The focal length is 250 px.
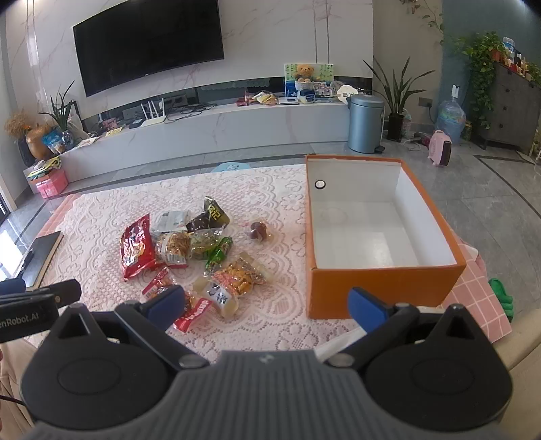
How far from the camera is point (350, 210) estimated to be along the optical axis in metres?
0.538

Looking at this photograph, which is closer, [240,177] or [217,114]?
[240,177]

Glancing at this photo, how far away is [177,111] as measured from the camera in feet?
5.864

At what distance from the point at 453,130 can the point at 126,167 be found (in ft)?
9.659

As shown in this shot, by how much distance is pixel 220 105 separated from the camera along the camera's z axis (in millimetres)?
1832

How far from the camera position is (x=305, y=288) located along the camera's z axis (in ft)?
1.318

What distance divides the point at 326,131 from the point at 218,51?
1.011 m

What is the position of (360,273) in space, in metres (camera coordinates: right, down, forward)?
(0.106, 0.051, 0.279)

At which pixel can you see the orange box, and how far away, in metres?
(381, 277), 0.280 metres

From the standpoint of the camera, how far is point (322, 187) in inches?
21.28

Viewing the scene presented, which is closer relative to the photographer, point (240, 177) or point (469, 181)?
point (240, 177)

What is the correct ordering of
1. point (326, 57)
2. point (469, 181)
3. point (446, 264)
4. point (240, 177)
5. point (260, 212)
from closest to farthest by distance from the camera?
1. point (446, 264)
2. point (260, 212)
3. point (240, 177)
4. point (469, 181)
5. point (326, 57)

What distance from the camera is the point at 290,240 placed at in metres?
0.481

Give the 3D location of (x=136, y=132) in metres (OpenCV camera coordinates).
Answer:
(-1.013, -0.742, 1.657)

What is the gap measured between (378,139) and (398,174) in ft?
4.445

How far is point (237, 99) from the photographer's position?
185.1 centimetres

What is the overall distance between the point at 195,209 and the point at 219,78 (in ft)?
5.217

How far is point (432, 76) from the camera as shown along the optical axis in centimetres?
168.3
